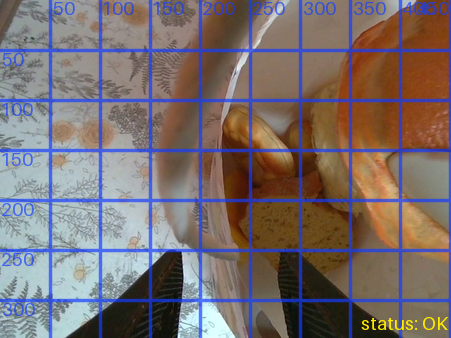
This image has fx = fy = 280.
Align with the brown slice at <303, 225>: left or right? right
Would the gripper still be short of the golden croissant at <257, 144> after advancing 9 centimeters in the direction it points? yes
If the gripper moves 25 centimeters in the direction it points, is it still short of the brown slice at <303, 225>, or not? no
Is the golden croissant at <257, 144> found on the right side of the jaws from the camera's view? yes
